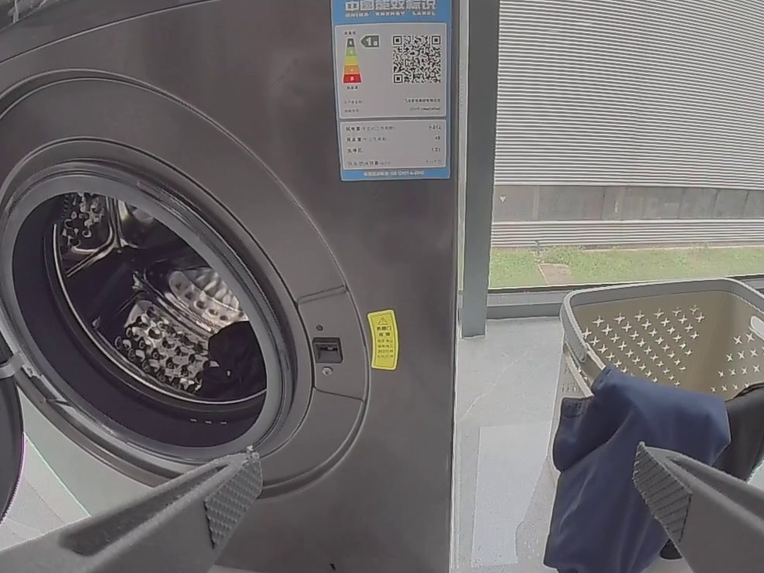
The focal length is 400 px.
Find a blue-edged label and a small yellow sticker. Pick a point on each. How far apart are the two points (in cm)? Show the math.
Blue-edged label: at (390, 81), depth ≈ 21.3 cm
Small yellow sticker: at (381, 341), depth ≈ 28.8 cm
Gap in the image plane ≈ 16.1 cm
Depth gap = 28.8 − 21.3 = 7.5 cm
Distance = √(gap in the image plane² + depth gap²) = √(16.1² + 7.5²) = 17.8 cm
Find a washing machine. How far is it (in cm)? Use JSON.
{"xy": [206, 63], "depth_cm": 20.2}
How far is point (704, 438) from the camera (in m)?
0.349
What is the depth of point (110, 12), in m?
0.180
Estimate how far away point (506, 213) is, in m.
1.091
